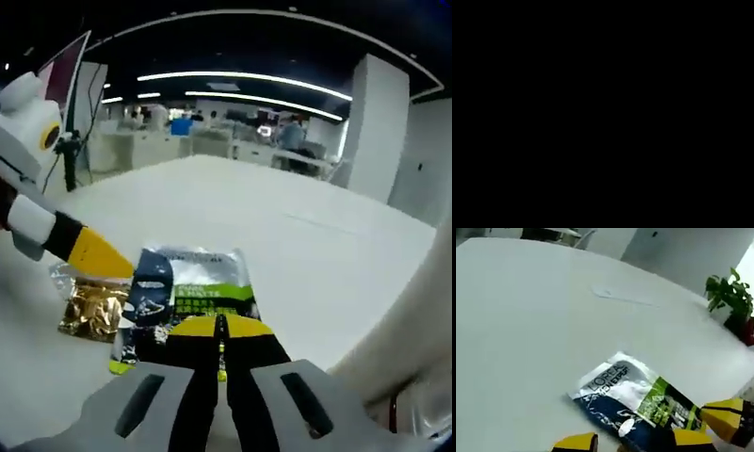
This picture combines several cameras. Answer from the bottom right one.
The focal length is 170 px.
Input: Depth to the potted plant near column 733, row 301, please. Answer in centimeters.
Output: About 75.9 centimeters.
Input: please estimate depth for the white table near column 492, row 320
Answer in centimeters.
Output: About 19.0 centimeters.
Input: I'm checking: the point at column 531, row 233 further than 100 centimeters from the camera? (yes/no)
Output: Yes.
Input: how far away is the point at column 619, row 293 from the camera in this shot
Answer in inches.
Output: About 17.4 inches.
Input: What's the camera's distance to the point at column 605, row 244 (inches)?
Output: About 100.7 inches.
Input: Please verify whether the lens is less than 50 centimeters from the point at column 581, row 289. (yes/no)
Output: Yes.
